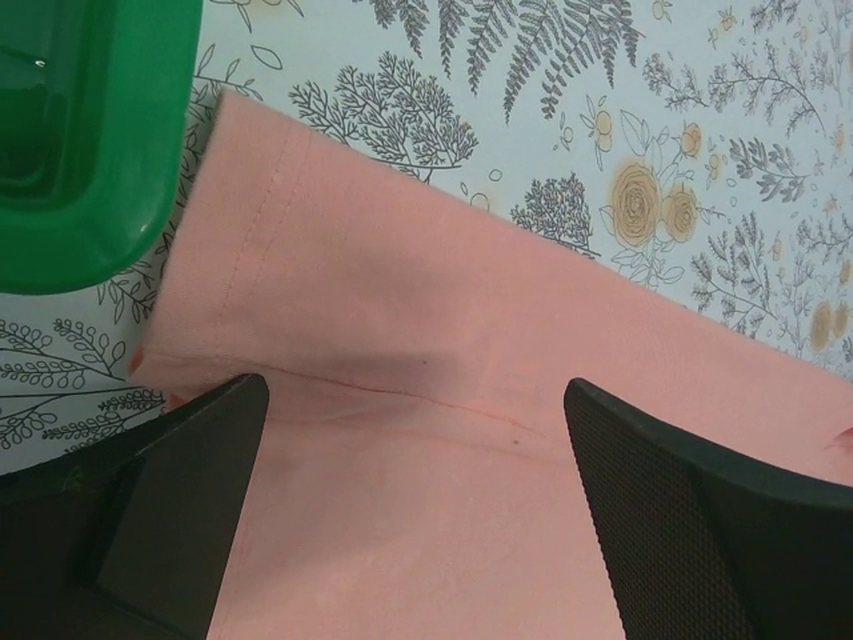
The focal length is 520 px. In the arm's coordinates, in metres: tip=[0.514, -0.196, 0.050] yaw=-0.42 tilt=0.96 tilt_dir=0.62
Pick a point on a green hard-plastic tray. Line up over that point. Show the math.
Green hard-plastic tray: pixel (108, 86)
Going straight down, the gripper lands at: (363, 373)
Offset right in the image ≈ -0.076 m
Offset up in the image ≈ 0.059 m
Image right, in the arm's axes = (cos(yaw), sin(yaw)) = (cos(-0.42), sin(-0.42)) = (0.913, -0.408)
Image up, in the arm's axes = (-sin(yaw), cos(yaw)) = (0.408, 0.913)
Move = offset right · image right + offset up · image up = -0.076 · (0.913, -0.408) + 0.059 · (0.408, 0.913) = (-0.045, 0.085) m
Target = tip + move = (0.514, -0.196) + (-0.045, 0.085) = (0.469, -0.111) m
Length of the move = √((-0.045)² + 0.085²) = 0.096 m
Lined up already (within 0.02 m)? 0.096 ≥ 0.02, so no
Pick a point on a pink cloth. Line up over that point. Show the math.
Pink cloth: pixel (419, 332)
Going straight down, the gripper lands at: (363, 373)
Offset right in the image ≈ 0.021 m
Offset up in the image ≈ 0.013 m
Image right, in the arm's axes = (cos(yaw), sin(yaw)) = (cos(-0.42), sin(-0.42)) = (0.913, -0.408)
Image up, in the arm's axes = (-sin(yaw), cos(yaw)) = (0.408, 0.913)
Move = offset right · image right + offset up · image up = 0.021 · (0.913, -0.408) + 0.013 · (0.408, 0.913) = (0.024, 0.003) m
Target = tip + move = (0.514, -0.196) + (0.024, 0.003) = (0.538, -0.193) m
Length of the move = √(0.024² + 0.003²) = 0.024 m
Lined up already (within 0.02 m)? 0.024 ≥ 0.02, so no
